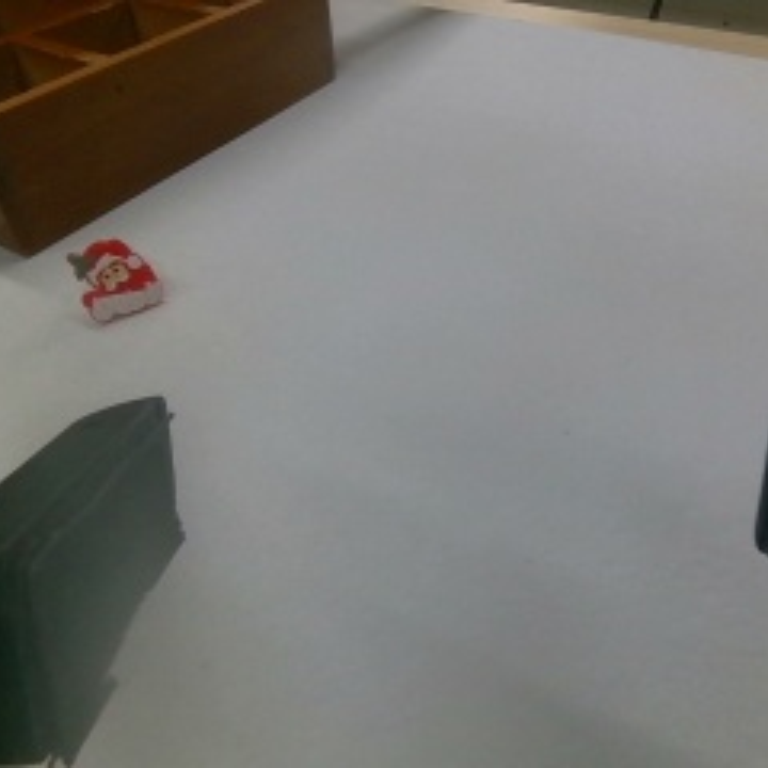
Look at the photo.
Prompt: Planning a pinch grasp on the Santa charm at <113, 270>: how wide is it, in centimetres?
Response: About 2.0 centimetres.

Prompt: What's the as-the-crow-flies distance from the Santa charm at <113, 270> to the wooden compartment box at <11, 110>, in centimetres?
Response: About 6.9 centimetres.

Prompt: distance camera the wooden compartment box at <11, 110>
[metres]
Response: About 0.232 metres.

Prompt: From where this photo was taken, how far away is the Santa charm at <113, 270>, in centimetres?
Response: About 22.1 centimetres.

